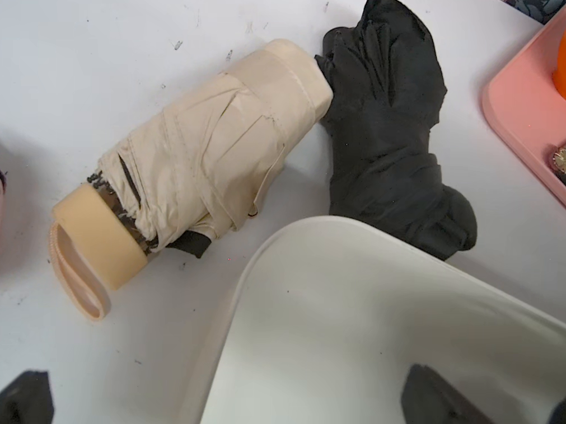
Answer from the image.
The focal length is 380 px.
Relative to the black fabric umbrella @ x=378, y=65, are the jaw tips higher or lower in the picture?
Lower.
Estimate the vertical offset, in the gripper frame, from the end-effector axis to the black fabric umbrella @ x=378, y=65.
Up: 3 cm.
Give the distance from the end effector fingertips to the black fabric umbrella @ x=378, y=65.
Approximately 22 cm.
